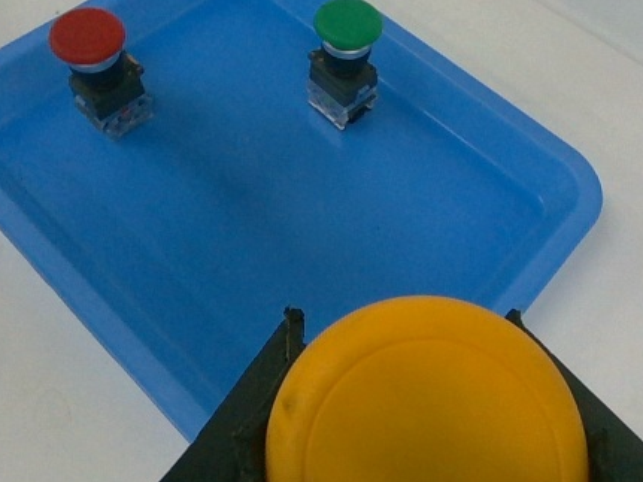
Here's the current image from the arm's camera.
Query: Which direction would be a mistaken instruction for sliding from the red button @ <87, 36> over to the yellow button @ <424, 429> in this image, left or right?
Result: left
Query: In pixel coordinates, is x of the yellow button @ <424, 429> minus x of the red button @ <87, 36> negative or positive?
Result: positive
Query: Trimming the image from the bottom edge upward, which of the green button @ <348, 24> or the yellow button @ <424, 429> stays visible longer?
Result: the green button
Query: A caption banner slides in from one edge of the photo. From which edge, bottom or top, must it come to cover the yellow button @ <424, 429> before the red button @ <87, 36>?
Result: bottom
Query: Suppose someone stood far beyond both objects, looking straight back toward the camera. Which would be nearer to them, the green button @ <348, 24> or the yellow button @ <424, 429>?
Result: the green button
